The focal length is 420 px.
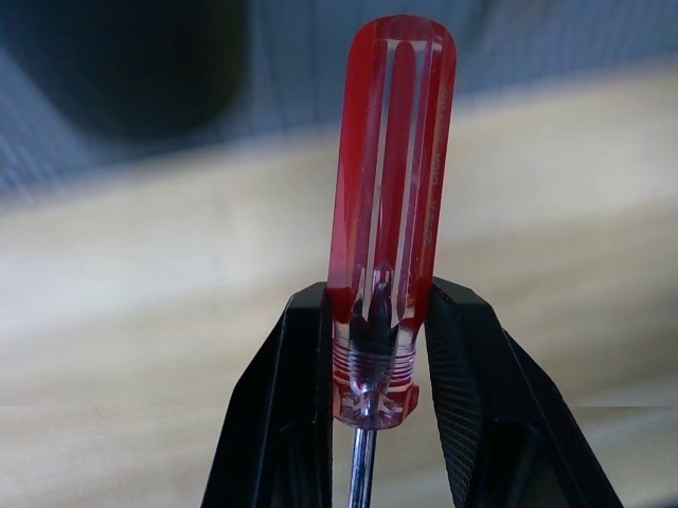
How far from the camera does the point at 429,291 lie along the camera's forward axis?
92 mm

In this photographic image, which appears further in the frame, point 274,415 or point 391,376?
point 391,376

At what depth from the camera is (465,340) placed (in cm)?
7.0

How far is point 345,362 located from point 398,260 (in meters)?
0.026

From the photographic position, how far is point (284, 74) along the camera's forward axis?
28.1cm

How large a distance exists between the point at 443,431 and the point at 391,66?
0.238ft

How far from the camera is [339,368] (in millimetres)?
95

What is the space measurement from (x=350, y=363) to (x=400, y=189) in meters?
0.040

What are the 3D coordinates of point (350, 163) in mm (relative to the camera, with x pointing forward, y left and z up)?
(88, -3, 20)

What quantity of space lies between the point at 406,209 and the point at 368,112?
21 millimetres

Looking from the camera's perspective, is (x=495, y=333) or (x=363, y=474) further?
(x=363, y=474)

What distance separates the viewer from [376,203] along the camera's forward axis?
86 millimetres

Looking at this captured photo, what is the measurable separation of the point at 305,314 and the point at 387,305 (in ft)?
0.063

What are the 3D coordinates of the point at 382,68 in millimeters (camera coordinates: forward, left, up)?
(83, -9, 38)

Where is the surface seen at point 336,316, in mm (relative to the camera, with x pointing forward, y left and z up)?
(94, 0, -14)

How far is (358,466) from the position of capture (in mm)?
102

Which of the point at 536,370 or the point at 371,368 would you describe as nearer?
the point at 536,370

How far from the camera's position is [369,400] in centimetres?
9.6

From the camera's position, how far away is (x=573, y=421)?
2.41 inches

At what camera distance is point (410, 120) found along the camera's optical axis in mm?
83
